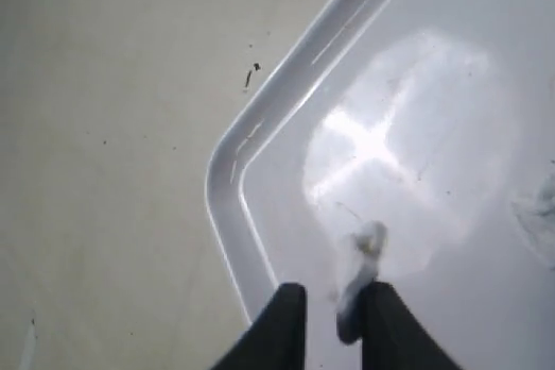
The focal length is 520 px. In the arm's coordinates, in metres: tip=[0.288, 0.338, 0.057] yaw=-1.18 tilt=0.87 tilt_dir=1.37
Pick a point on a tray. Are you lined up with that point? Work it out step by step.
Tray: at (458, 70)
Going straight down, the gripper lands at: (473, 297)
Error right in the picture ≈ -0.007 m
Error up in the picture ≈ 0.075 m
Picture right, in the arm's axes = (cos(yaw), sin(yaw)) = (cos(-1.18), sin(-1.18)) = (0.381, -0.925)
Picture up, in the arm's axes = (-sin(yaw), cos(yaw)) = (0.925, 0.381)
Move = error right · picture right + error up · picture up = -0.007 · (0.381, -0.925) + 0.075 · (0.925, 0.381) = (0.067, 0.035) m
New position = tip + move = (0.288, 0.338) + (0.067, 0.035) = (0.355, 0.373) m
Length of the move = √(0.067² + 0.035²) = 0.076 m
Lined up (within 0.02 m)? 0.076 ≥ 0.02, so no
